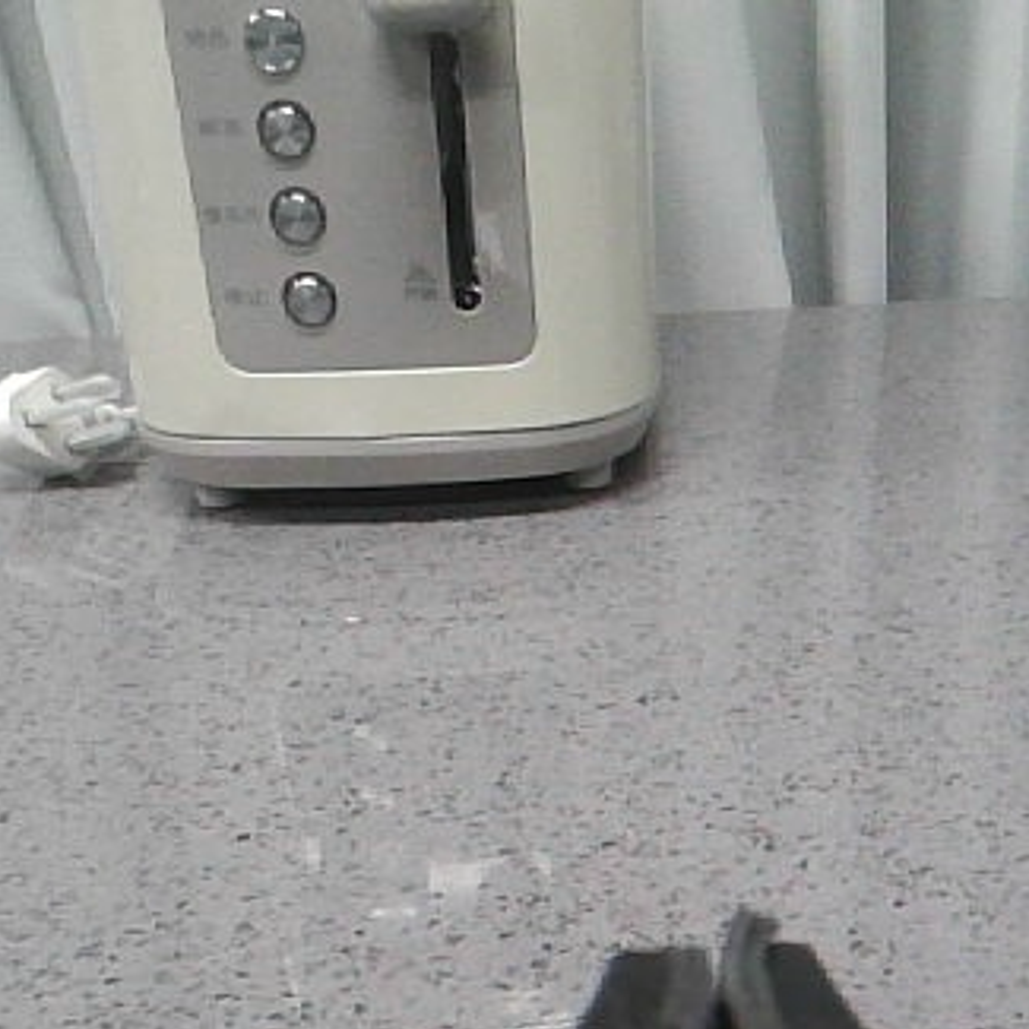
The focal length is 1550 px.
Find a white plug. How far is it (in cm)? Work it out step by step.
Pixel: (45, 422)
Edges: (52, 368), (52, 482)
Size in pixels = 482 − 368 = 114 px
Actual size ≈ 3.4 cm
Distance from the camera = focal length × actual size / size in pixels = 1550 × 3.4 / 114 = 46.2 cm
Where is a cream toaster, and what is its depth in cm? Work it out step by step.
Pixel: (394, 239)
Edges: (97, 254), (650, 231)
Size in pixels = √((650 − 97)² + (254 − 231)²) = 553 px
Actual size ≈ 14.7 cm
Distance from the camera = focal length × actual size / size in pixels = 1550 × 14.7 / 553 = 41.2 cm
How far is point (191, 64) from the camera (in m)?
0.378
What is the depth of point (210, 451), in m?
0.423
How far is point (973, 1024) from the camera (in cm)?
23.3
